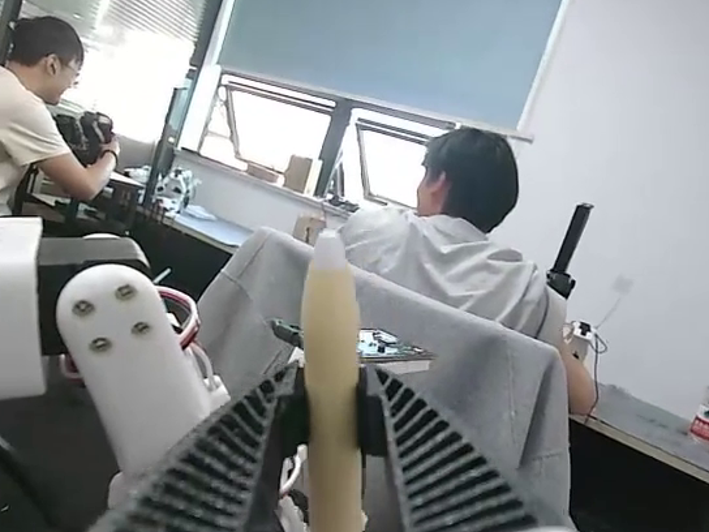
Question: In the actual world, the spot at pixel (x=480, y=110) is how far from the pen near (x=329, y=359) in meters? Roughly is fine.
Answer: around 2.2 m

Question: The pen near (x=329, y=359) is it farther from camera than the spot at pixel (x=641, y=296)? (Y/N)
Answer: N

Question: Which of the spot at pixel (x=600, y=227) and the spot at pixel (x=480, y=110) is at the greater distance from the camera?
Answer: the spot at pixel (x=480, y=110)

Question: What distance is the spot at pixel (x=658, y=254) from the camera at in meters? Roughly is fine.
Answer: around 1.7 m

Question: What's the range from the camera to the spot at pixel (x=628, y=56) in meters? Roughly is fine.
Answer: around 1.9 m

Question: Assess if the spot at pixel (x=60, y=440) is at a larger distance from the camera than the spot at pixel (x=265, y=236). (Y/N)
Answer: N

